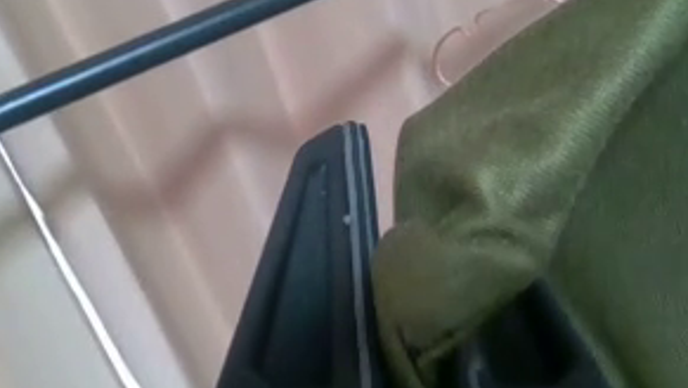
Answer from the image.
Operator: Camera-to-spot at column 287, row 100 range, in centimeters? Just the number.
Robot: 78.6
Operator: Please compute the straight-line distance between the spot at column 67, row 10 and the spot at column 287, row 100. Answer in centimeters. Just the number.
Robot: 22.5
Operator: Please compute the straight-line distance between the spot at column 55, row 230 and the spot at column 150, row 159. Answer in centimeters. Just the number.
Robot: 12.7
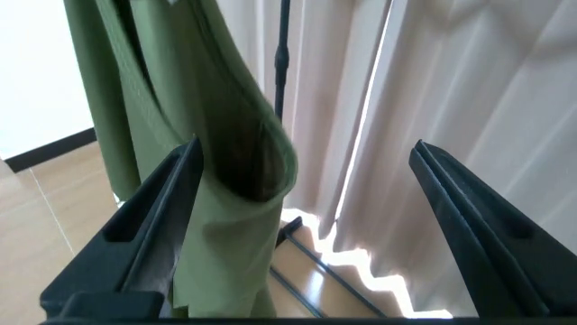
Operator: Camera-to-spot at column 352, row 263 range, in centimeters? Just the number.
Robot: 118.4
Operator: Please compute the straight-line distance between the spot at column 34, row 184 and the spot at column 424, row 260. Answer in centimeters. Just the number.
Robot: 179.0
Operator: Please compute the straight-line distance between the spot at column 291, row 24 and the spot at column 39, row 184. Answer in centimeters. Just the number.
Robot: 148.1
